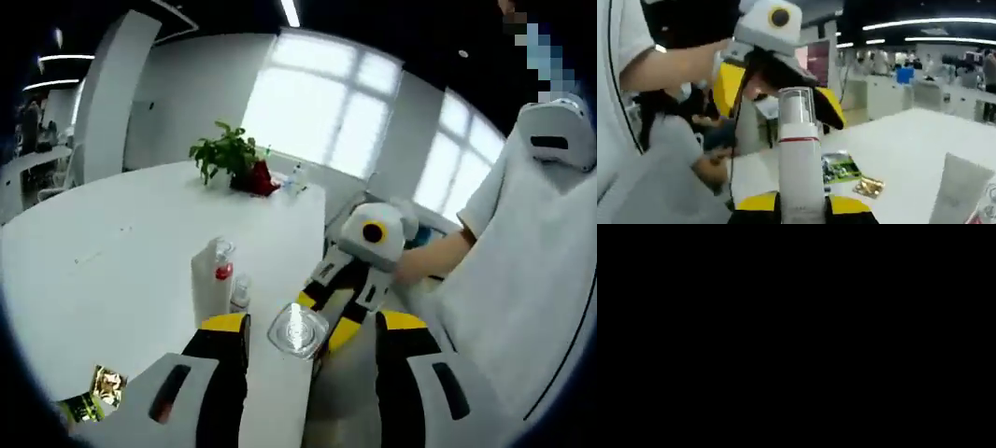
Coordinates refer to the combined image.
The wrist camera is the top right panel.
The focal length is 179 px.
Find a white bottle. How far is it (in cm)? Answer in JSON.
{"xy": [801, 183], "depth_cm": 9.8}
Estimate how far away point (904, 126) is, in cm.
74.5
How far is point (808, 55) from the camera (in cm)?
77.7
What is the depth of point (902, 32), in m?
4.247
